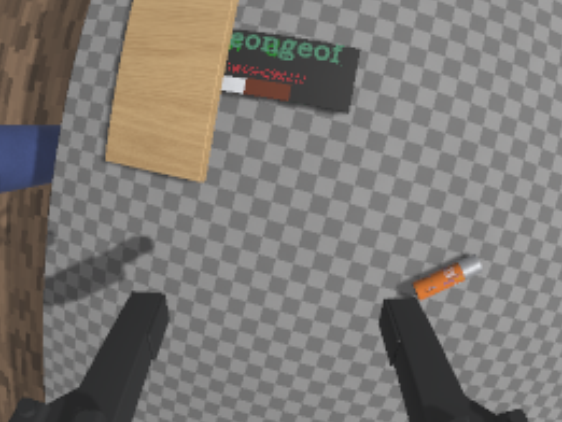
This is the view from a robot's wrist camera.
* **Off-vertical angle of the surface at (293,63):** 90°
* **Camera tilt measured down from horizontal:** 78°
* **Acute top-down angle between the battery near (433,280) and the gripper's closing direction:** 27°
